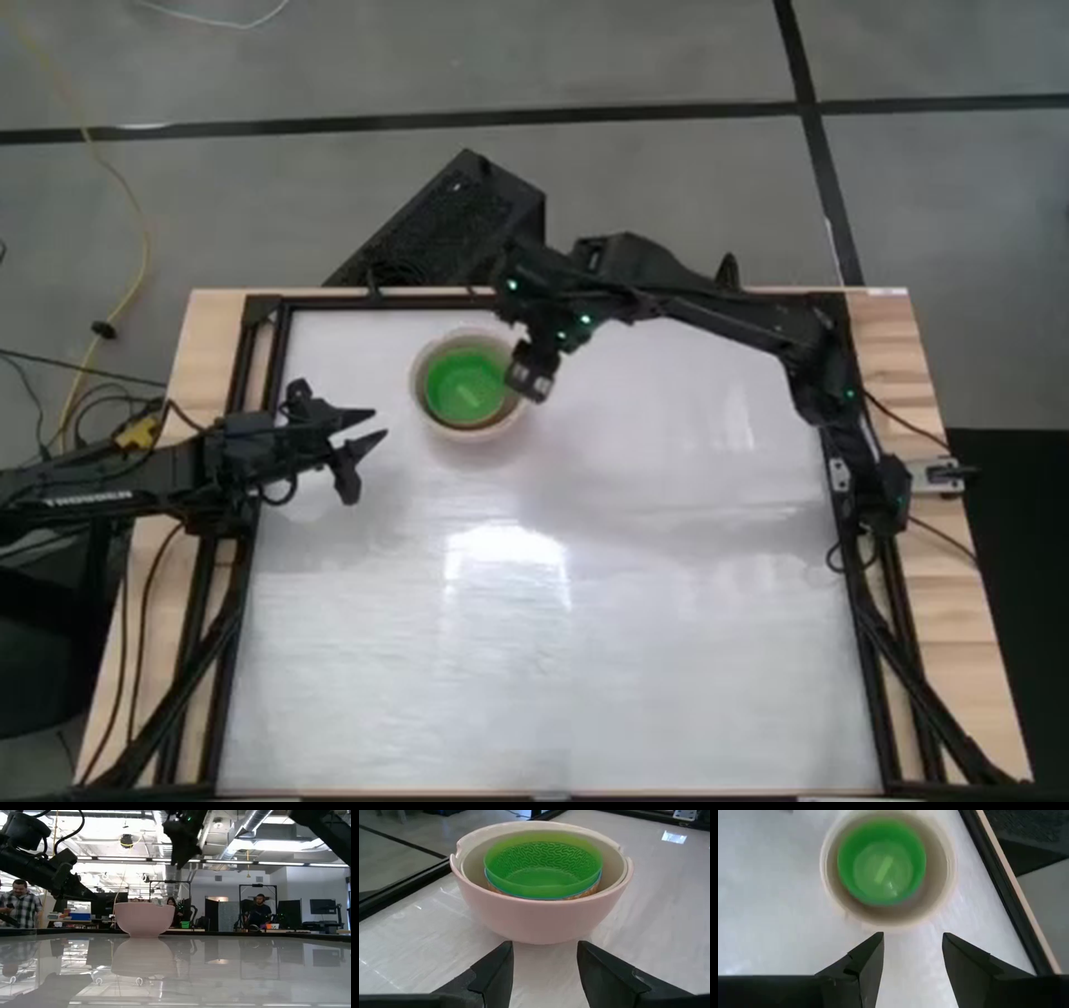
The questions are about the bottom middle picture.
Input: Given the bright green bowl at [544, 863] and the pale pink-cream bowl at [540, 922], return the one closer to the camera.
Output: The pale pink-cream bowl
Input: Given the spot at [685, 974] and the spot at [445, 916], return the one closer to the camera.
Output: The spot at [685, 974]
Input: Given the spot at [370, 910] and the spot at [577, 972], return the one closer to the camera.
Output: The spot at [577, 972]
